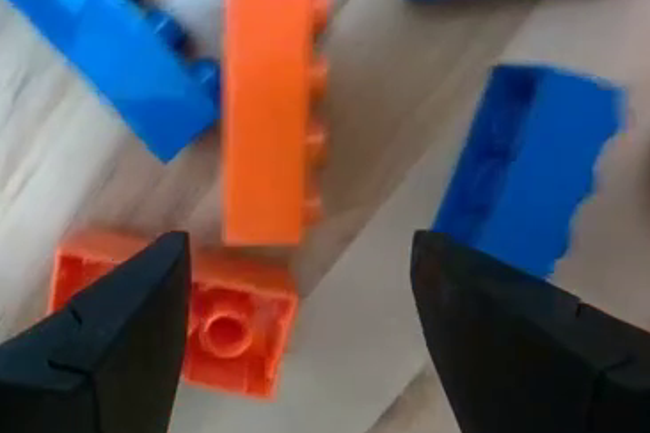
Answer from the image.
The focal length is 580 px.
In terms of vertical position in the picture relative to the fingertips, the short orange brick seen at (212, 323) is further down.
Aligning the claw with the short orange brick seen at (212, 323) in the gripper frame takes 2.0 centimetres to the left and 4.0 centimetres down.
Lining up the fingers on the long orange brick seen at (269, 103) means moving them 0.5 centimetres to the left and 2.2 centimetres up.
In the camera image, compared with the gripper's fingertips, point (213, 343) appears lower.
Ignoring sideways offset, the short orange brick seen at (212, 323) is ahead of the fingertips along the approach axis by 3.6 centimetres.
